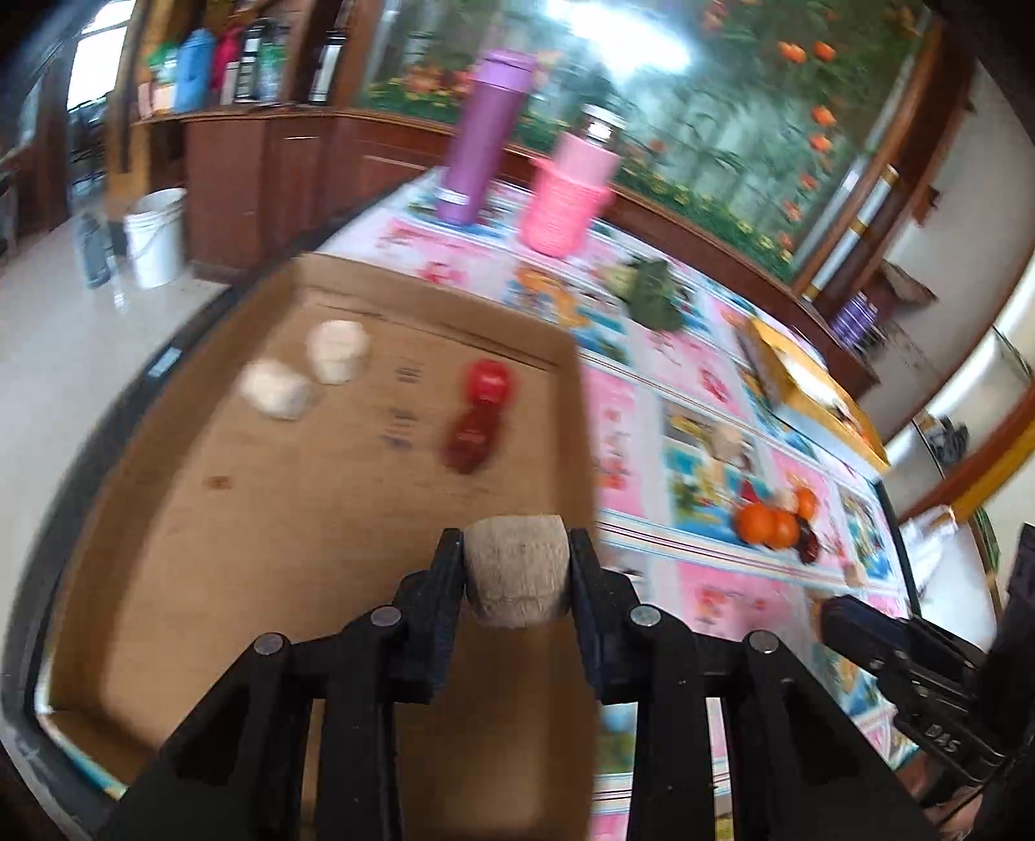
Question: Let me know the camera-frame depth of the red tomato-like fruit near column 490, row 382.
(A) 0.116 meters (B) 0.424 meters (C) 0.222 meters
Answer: C

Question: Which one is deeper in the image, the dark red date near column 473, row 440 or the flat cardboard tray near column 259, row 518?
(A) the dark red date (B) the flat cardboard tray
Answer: A

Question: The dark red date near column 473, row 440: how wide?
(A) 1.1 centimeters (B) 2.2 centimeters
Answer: B

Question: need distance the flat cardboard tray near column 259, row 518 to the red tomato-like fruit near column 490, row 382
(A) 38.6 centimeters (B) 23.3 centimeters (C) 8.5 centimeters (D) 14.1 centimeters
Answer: D

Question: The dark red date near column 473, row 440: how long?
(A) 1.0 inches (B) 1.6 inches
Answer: B

